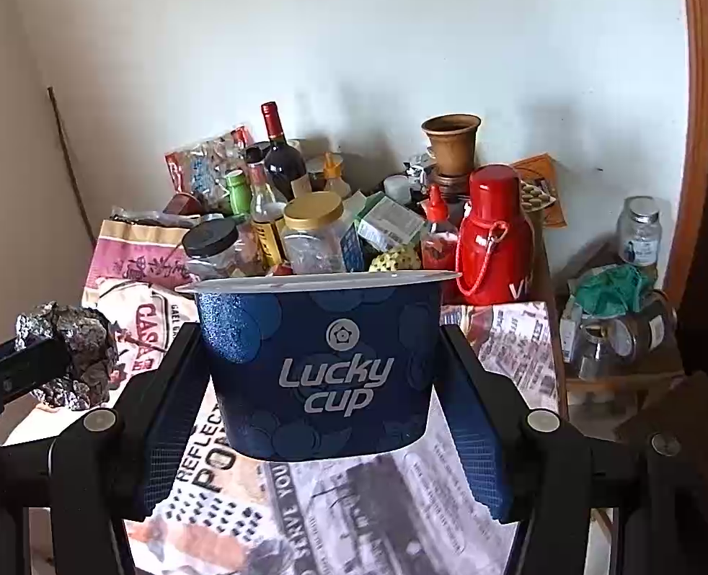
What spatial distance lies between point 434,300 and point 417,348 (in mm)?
11

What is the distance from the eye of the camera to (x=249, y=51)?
2.507ft

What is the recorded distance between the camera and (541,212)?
26.72 inches

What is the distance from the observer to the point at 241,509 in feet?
1.398

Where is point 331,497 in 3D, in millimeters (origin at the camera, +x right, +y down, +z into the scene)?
(-19, 220, 425)

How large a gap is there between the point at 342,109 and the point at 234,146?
0.255m

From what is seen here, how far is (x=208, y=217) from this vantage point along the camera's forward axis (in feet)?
2.550

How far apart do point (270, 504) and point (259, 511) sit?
14mm

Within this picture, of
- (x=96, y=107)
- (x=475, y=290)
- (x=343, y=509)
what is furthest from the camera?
(x=96, y=107)

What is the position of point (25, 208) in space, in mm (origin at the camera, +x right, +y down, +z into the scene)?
(-854, -178, 914)

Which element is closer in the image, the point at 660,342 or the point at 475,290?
the point at 475,290

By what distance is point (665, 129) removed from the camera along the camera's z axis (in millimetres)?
660

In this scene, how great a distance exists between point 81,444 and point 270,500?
1.378ft

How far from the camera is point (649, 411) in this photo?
0.659m

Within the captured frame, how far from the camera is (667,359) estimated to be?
72.1cm

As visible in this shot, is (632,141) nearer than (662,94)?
No

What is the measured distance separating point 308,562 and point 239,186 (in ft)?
2.135

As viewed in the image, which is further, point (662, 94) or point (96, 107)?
point (96, 107)

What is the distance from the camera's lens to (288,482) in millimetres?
448

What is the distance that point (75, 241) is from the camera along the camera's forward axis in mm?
1085

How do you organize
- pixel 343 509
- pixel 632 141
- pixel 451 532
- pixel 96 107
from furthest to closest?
pixel 96 107 > pixel 632 141 > pixel 343 509 > pixel 451 532

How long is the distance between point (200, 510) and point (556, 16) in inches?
34.97

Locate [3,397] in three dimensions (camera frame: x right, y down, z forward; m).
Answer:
(-0.133, 0.049, 0.129)
